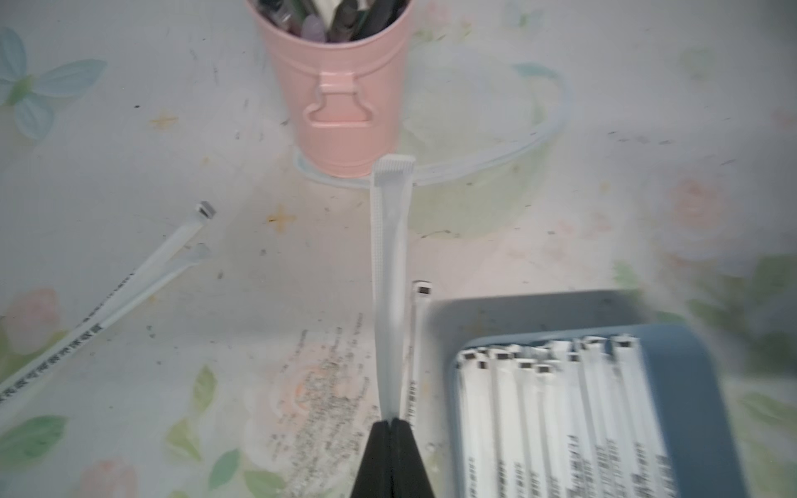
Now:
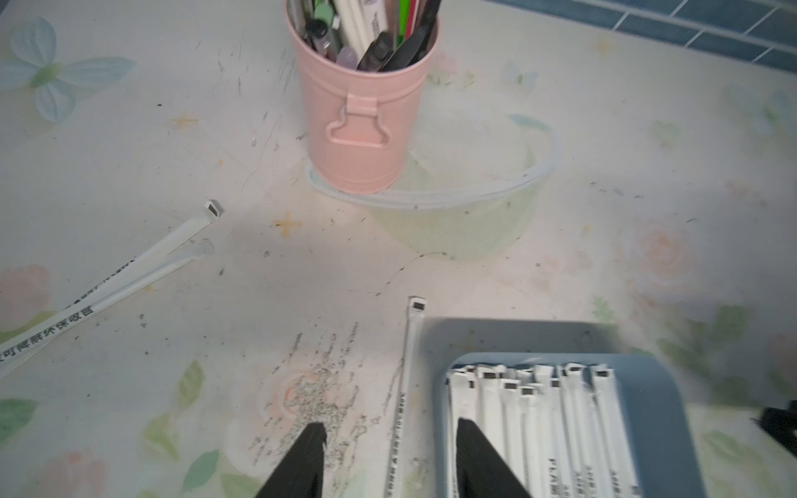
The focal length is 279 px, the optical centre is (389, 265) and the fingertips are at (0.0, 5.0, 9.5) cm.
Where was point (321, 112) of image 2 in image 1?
[296, 94]
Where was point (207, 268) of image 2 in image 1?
[206, 273]
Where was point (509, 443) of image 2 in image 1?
[526, 422]
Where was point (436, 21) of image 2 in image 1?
out of view
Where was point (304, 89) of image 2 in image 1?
[277, 69]
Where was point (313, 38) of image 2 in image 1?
[268, 12]
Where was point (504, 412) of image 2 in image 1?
[520, 392]
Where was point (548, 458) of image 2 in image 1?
[567, 435]
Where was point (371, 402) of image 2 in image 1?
[382, 392]
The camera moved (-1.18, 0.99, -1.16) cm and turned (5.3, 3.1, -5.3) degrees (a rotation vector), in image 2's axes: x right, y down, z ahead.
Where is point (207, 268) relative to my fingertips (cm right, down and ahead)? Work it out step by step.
In image 1: (206, 273)
Lens distortion: small
Without the rotation = (206, 273) rotated by (-5.3, -3.1, 5.3) degrees = (182, 281)
Parallax in x = 182 - 207 = -25 px
Pixels from centre = 182 - 389 = -207 px
Depth = (focal length * move right - pixels from centre * move ahead) / parallax = (279 * (-1.18) - (-207) * (-1.16)) / (-25) = (-329.22 - 240.12) / (-25) = -569.34 / (-25) = 22.8 cm
Right of the camera: about -14.8 cm
Down from the camera: about 0.1 cm
Offset = (right, down, depth) - fingertips = (-14.8, 0.1, 22.8) - (0.0, 5.0, 9.5) = (-14.8, -4.9, 13.3) cm
Between the fingers? no
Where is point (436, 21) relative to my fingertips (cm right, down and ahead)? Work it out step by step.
In image 1: out of view, so can't triangulate
Estimated depth: about 17.4 cm
Right of the camera: about 2.9 cm
Down from the camera: about -14.3 cm
Offset = (right, down, depth) - fingertips = (2.9, -14.3, 17.4) - (0.0, 5.0, 9.5) = (2.9, -19.3, 7.9) cm
Between the fingers? no
